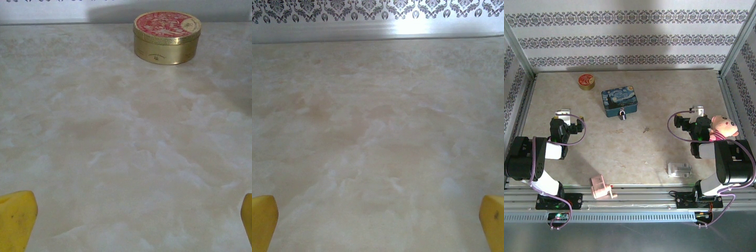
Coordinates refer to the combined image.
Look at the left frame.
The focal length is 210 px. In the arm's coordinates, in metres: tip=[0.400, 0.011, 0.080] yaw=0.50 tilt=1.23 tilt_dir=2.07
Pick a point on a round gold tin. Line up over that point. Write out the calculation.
Round gold tin: pixel (167, 36)
Where the gripper would land: (136, 245)
Gap right in the picture ≈ 0.037 m
Gap up in the picture ≈ 0.234 m
Picture right, in the arm's axes = (cos(yaw), sin(yaw)) = (cos(0.50), sin(0.50)) = (0.878, 0.479)
Picture up, in the arm's axes = (-sin(yaw), cos(yaw)) = (-0.479, 0.878)
Move = gap right × picture right + gap up × picture up = 0.037 × (0.878, 0.479) + 0.234 × (-0.479, 0.878) = (-0.080, 0.223) m
New position = tip + move = (0.400, 0.011) + (-0.080, 0.223) = (0.320, 0.234) m
Length of the move = √((-0.080)² + 0.223²) = 0.237 m
Lined up already (within 0.02 m)? 0.237 ≥ 0.02, so no
